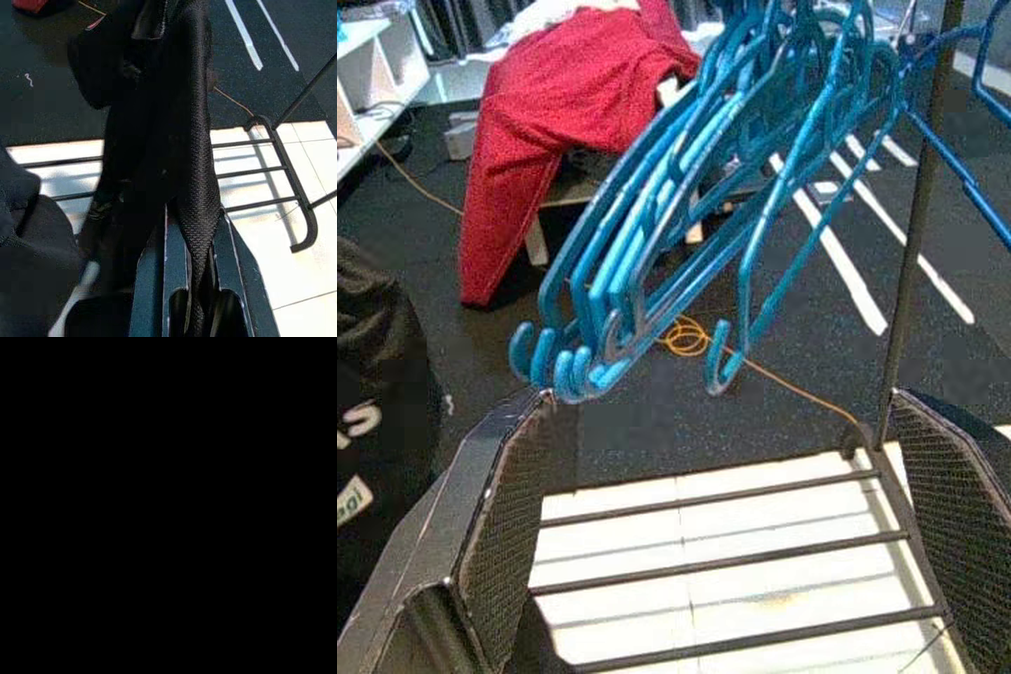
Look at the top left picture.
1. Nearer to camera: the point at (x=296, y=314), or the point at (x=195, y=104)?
the point at (x=195, y=104)
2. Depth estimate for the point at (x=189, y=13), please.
around 11.1 cm
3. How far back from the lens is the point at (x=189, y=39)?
around 10.7 cm
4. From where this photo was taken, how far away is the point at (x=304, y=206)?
around 80.4 cm
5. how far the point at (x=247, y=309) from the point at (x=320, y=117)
around 120.0 cm
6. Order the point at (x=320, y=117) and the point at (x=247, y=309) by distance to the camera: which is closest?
the point at (x=247, y=309)
